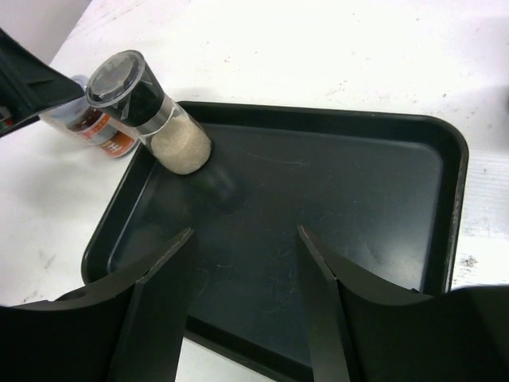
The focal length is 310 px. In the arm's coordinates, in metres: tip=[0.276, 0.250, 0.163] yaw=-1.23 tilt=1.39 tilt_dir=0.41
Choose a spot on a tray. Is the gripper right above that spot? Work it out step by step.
Tray: pixel (374, 181)
Going straight down, the gripper lands at: (310, 291)
Gap right in the image ≈ 0.069 m
Gap up in the image ≈ 0.092 m
Image right, in the arm's axes = (cos(yaw), sin(yaw)) = (cos(-1.23), sin(-1.23)) = (0.334, -0.942)
Image up, in the arm's axes = (-sin(yaw), cos(yaw)) = (0.942, 0.334)
Move = gap right × image right + gap up × image up = 0.069 × (0.334, -0.942) + 0.092 × (0.942, 0.334) = (0.110, -0.034) m
Goal = tip + move = (0.276, 0.250) + (0.110, -0.034) = (0.386, 0.216) m
Distance to move = √(0.110² + (-0.034)²) = 0.115 m
Lined up (within 0.02 m)? 0.115 ≥ 0.02, so no
